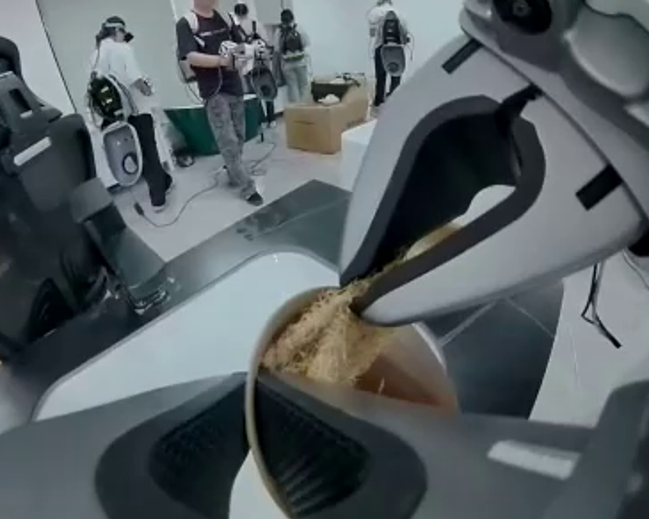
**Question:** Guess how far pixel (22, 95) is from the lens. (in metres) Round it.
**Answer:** 0.18

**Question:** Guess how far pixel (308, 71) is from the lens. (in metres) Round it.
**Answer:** 3.51

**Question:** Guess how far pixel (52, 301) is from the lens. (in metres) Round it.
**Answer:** 0.36

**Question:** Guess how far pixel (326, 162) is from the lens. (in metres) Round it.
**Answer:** 2.47

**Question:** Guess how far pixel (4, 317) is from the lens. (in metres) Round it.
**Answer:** 0.22

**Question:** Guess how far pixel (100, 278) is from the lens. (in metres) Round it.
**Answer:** 0.45

